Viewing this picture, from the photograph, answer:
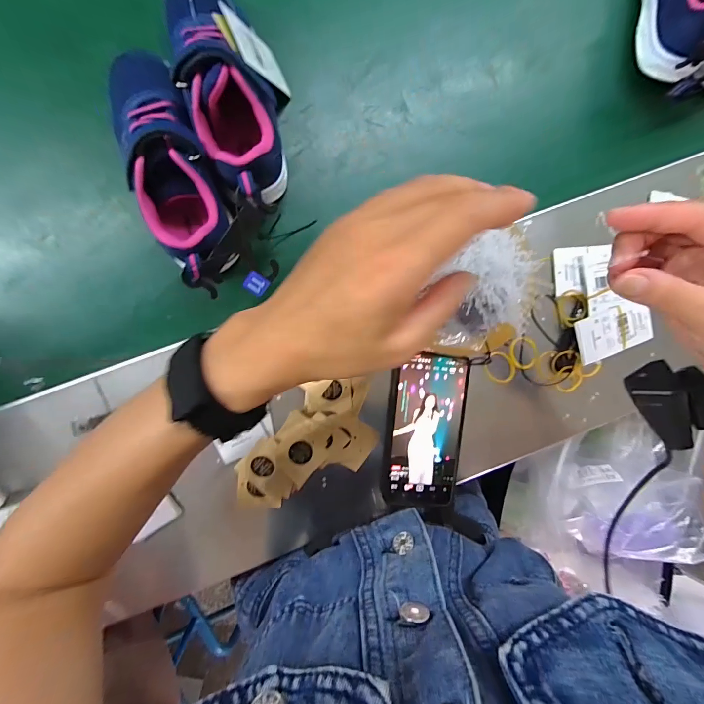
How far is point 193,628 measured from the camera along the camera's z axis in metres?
0.68

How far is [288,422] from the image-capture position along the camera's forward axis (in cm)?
34.6

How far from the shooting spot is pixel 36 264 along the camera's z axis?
0.34 m

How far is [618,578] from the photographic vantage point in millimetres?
530

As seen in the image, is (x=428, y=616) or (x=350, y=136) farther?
(x=350, y=136)

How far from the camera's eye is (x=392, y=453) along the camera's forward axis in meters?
0.35

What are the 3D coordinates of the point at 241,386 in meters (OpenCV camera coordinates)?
(-0.053, 0.017, 0.169)

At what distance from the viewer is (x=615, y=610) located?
0.17m

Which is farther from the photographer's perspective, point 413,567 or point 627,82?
point 627,82

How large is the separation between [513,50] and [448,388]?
14.46 inches

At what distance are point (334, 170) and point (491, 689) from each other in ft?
1.32

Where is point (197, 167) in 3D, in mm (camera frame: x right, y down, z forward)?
(-129, -154, 293)

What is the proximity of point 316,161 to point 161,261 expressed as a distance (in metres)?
0.19

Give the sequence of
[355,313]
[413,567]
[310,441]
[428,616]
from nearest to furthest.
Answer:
[355,313] < [428,616] < [413,567] < [310,441]

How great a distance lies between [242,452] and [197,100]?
1.015 ft

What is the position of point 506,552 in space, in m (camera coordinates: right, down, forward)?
(0.120, 0.156, 0.273)

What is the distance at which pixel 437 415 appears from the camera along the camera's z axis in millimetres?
356

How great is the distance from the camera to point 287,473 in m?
0.35

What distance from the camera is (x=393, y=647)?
18.4 cm

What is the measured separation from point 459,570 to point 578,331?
258 millimetres

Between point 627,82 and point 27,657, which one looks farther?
point 627,82

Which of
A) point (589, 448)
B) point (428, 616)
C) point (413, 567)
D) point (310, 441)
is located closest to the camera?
point (428, 616)

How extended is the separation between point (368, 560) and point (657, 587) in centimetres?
58.7
